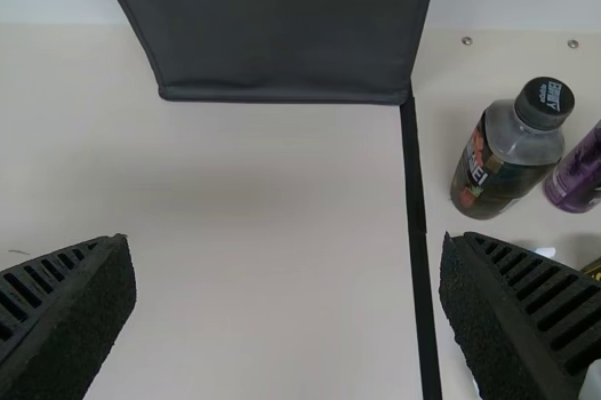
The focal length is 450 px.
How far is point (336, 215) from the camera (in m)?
0.483
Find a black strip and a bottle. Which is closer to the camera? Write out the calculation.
Black strip: pixel (411, 150), depth ≈ 52.1 cm
Bottle: pixel (515, 146), depth ≈ 37.2 cm
Comparison: 37.2 < 52.1
Closer: bottle
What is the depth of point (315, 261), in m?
0.461
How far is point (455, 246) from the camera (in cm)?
10.4
